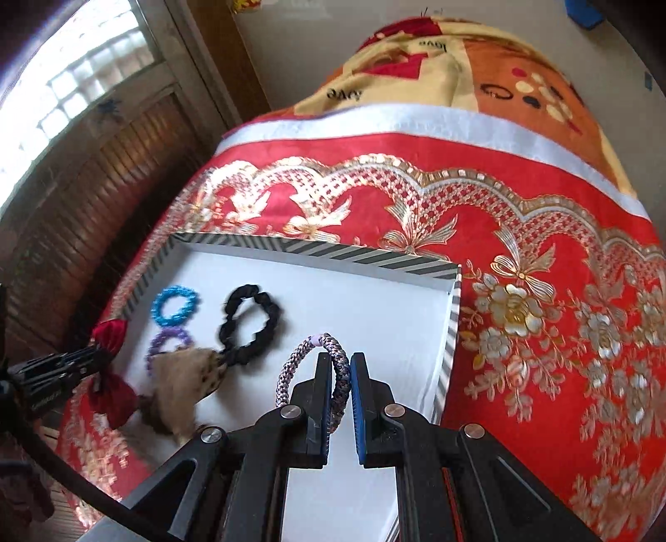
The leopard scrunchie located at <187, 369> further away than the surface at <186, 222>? no
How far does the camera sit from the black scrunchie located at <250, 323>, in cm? 21.9 cm
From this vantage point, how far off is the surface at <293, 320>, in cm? 21.1 cm
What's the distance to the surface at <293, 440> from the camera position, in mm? 67 mm
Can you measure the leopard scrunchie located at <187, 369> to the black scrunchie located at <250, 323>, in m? 0.083 m
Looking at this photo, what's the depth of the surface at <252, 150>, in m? 0.325 m
